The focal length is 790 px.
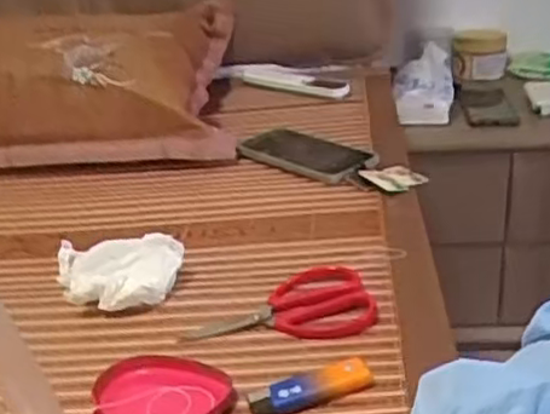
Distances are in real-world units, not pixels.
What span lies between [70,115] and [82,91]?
0.130ft

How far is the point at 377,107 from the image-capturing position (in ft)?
3.821

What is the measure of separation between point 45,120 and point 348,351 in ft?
1.878

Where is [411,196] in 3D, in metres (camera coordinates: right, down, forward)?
(0.133, -0.010, 0.777)

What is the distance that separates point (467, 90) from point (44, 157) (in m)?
0.770

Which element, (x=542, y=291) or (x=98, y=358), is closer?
(x=98, y=358)

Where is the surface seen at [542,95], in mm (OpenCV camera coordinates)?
(420, -175, 1267)

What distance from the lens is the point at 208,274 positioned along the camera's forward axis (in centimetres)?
67.7

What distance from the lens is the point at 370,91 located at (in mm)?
1170

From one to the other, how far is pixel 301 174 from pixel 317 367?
34.5 centimetres

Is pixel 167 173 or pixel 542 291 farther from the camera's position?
pixel 542 291

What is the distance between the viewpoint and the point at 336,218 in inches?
29.71

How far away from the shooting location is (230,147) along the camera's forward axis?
945 millimetres

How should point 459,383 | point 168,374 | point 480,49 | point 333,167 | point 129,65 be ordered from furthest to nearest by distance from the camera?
point 480,49
point 129,65
point 333,167
point 168,374
point 459,383

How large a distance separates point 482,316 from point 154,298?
2.630 feet

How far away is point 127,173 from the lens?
90.7 centimetres

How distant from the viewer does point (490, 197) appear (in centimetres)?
120.3

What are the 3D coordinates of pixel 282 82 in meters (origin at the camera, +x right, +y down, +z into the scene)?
(0.010, -0.178, 1.151)

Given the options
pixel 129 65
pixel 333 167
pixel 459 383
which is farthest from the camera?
pixel 129 65

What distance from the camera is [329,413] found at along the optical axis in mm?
489

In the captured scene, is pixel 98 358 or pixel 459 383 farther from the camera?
pixel 98 358

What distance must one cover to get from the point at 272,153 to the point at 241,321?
345 mm

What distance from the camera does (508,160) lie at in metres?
1.180
